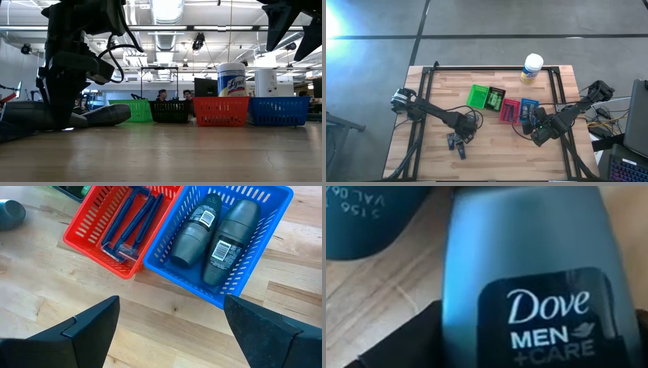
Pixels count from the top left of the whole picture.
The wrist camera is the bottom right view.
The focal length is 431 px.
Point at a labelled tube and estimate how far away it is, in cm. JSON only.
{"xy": [469, 339], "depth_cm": 8.4}
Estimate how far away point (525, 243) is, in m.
0.083
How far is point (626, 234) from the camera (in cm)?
12.1
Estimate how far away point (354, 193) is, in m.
0.085
